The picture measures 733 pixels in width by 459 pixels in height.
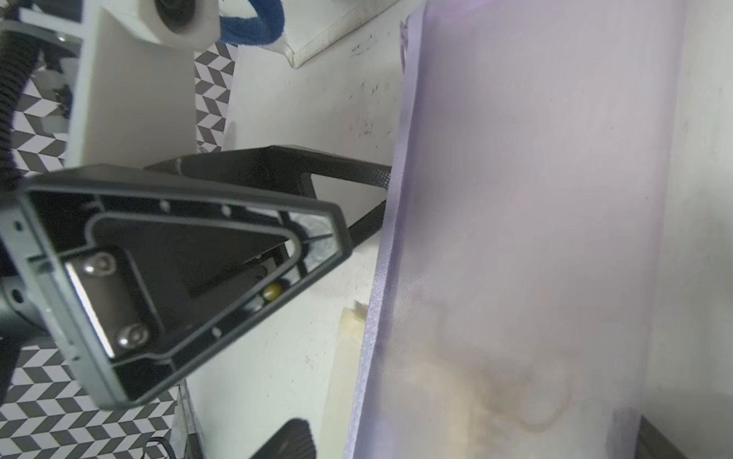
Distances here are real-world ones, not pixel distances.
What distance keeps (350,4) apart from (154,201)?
0.197m

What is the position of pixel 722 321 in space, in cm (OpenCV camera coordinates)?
(8.1, 1.9, 6.8)

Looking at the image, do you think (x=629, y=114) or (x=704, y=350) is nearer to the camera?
(x=704, y=350)

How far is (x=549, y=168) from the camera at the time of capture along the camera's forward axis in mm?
111

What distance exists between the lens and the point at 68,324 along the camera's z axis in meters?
0.122

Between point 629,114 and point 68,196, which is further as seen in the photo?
point 68,196

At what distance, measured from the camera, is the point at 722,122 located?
7.2cm

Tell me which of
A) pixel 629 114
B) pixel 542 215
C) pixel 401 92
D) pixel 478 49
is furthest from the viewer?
pixel 401 92

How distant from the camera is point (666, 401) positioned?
2.99 inches

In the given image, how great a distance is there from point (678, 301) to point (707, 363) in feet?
0.046

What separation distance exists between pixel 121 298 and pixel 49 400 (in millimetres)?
658

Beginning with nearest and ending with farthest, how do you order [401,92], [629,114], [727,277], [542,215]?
1. [727,277]
2. [629,114]
3. [542,215]
4. [401,92]

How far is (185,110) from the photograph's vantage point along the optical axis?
16.8 centimetres

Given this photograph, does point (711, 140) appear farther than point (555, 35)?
No

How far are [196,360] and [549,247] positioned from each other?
115mm

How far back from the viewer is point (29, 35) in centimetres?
16.2

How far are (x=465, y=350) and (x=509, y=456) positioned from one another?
36mm

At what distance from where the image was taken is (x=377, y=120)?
0.734 ft

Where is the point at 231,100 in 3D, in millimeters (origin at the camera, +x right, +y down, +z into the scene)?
(-203, -190, 627)

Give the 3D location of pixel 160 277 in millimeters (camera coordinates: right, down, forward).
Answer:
(-63, 14, 130)

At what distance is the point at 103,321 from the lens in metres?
0.120

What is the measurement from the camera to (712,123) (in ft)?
0.244

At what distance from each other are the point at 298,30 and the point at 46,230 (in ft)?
0.808
